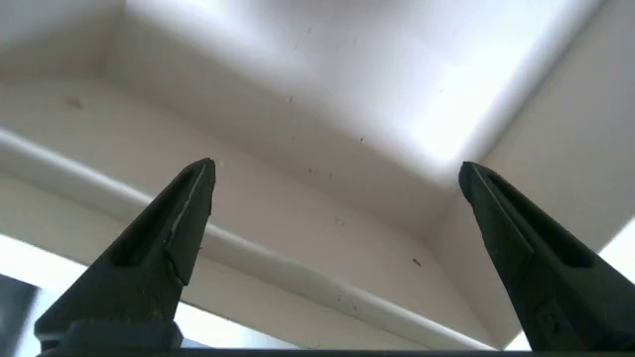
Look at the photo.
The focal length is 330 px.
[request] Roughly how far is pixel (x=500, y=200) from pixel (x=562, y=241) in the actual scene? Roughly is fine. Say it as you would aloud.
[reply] Two centimetres
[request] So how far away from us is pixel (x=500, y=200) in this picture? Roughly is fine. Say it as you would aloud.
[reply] Ten centimetres
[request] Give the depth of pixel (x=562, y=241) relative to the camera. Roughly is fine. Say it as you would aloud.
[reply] Eight centimetres
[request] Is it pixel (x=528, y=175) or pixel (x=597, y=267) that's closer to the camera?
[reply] Pixel (x=597, y=267)
